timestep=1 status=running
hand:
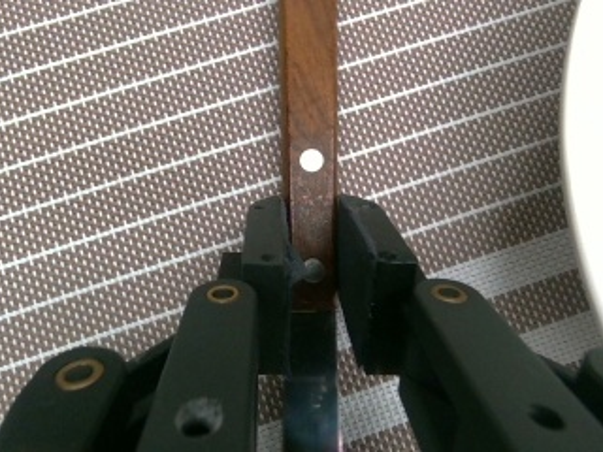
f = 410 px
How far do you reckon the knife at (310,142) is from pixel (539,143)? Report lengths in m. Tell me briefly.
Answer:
My estimate is 0.070 m.
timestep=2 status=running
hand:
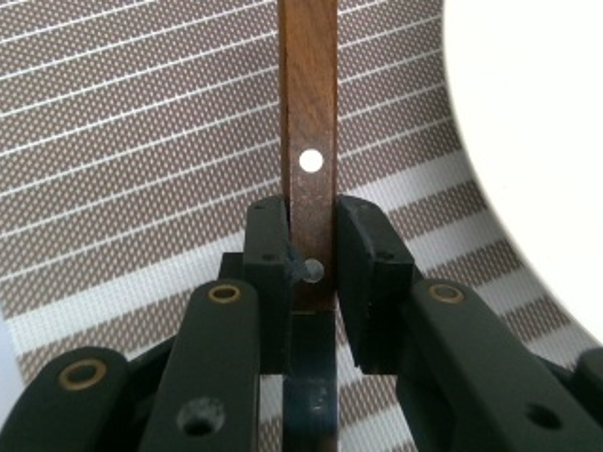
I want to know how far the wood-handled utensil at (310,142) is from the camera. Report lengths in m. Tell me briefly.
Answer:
The wood-handled utensil at (310,142) sits about 0.095 m away.
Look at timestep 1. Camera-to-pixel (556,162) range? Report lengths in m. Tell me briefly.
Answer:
Pixel (556,162) sits about 0.120 m away.
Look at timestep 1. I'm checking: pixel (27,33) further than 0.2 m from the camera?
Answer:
No
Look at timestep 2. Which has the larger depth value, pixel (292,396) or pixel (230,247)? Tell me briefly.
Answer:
Pixel (230,247) is the farther one.
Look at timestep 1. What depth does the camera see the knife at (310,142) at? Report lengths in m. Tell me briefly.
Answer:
Roughly 0.095 m.
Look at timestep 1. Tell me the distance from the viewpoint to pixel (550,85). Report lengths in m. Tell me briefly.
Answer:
0.122 m, roughly.
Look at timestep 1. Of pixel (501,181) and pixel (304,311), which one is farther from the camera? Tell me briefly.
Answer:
I think pixel (501,181).
